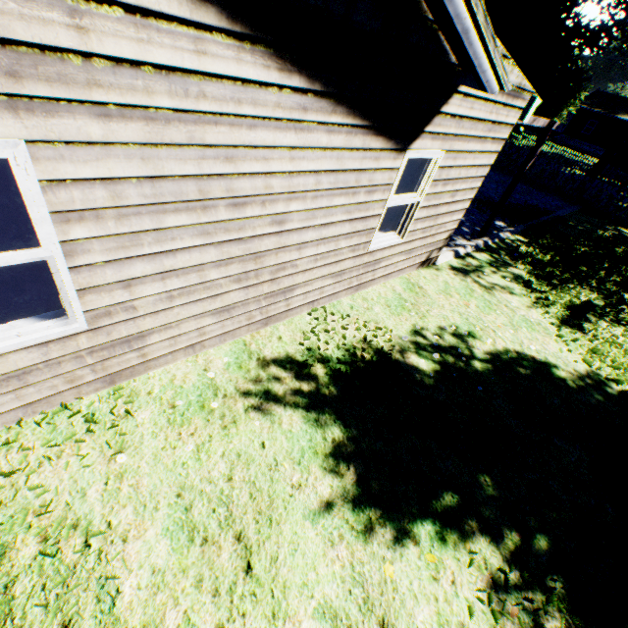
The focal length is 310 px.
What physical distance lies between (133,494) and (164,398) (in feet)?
3.26

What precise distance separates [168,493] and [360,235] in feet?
13.2

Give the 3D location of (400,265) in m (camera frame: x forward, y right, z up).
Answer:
(6.51, 1.80, 1.01)

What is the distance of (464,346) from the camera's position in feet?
18.2

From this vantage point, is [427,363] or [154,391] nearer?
[154,391]

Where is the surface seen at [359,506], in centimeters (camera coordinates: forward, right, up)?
(322, 47, -198)

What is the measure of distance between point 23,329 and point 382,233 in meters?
7.44

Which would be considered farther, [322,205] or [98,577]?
[322,205]

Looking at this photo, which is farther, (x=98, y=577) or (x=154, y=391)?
(x=154, y=391)

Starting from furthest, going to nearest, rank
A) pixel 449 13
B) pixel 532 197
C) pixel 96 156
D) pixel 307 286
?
pixel 532 197 > pixel 307 286 > pixel 449 13 > pixel 96 156

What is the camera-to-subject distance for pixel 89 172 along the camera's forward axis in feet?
7.13

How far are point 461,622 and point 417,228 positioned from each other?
5.39 metres

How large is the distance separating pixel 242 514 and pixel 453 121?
5.58m

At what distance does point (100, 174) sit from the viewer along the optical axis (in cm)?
222

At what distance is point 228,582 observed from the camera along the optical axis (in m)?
2.57

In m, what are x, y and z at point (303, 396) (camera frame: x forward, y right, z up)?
(4.04, -0.13, -1.07)

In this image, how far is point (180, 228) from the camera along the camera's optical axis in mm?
2861

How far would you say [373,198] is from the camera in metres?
4.45

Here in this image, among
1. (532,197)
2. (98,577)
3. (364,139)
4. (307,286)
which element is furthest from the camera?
(532,197)

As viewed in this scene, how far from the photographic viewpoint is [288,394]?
4.01 m

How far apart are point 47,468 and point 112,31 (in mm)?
3449

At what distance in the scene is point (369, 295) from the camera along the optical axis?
6043mm

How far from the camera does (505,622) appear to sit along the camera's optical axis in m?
2.79
